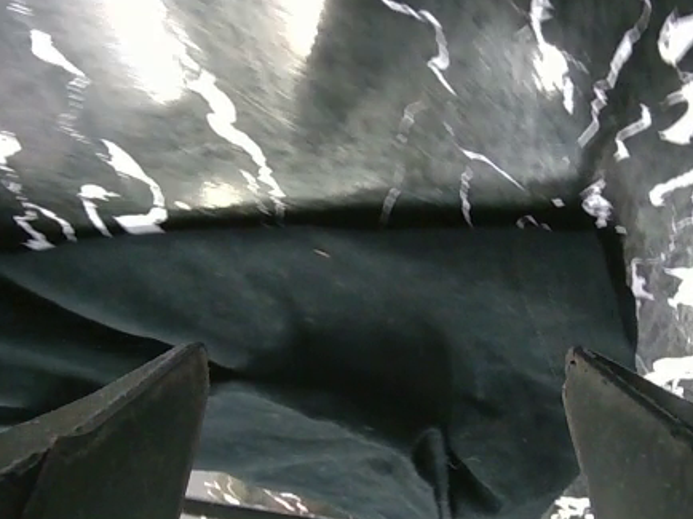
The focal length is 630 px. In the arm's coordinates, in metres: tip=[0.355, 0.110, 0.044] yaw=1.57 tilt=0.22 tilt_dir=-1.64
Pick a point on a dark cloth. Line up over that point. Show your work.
Dark cloth: at (388, 363)
Where the gripper would land: (406, 268)
Gap right in the picture: about -0.004 m
Gap up in the picture: about -0.041 m
Picture right, in the arm's axes = (cos(yaw), sin(yaw)) = (cos(1.57), sin(1.57)) = (0.001, 1.000)
Picture up, in the arm's axes = (-sin(yaw), cos(yaw)) = (-1.000, 0.001)
Move = gap right * picture right + gap up * picture up = -0.004 * (0.001, 1.000) + (-0.041) * (-1.000, 0.001) = (0.041, -0.004) m
Target = tip + move = (0.355, 0.110) + (0.041, -0.004) = (0.396, 0.106) m
Length of the move = sqrt(0.041^2 + (-0.004)^2) = 0.041 m
Lined up to begin with (within 0.02 m)? 0.041 >= 0.02, so no
